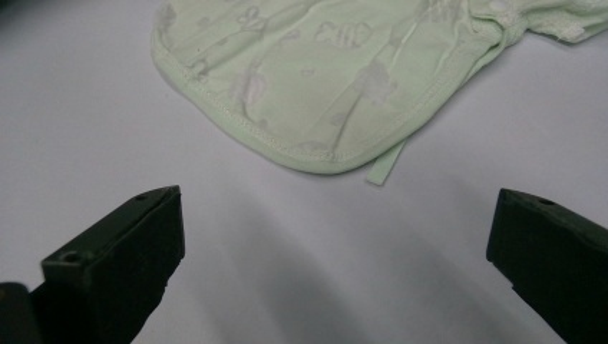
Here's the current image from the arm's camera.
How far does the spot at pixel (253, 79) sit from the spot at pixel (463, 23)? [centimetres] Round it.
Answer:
12 cm
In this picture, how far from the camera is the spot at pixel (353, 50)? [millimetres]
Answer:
172 mm
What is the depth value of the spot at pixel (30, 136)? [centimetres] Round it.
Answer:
19 cm
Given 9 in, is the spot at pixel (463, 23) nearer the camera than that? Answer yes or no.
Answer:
yes
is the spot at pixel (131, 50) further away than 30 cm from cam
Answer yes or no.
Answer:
no
